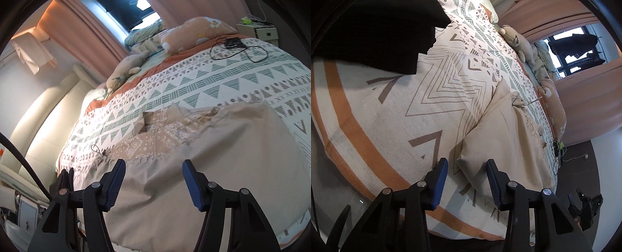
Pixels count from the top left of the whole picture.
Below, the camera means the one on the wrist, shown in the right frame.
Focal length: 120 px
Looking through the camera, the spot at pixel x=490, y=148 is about 6 inches away.
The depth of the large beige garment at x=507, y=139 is 7 inches.
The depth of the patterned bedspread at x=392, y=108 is 4 inches.
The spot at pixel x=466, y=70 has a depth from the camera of 8 inches.
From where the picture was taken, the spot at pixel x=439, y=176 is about 3 inches away.
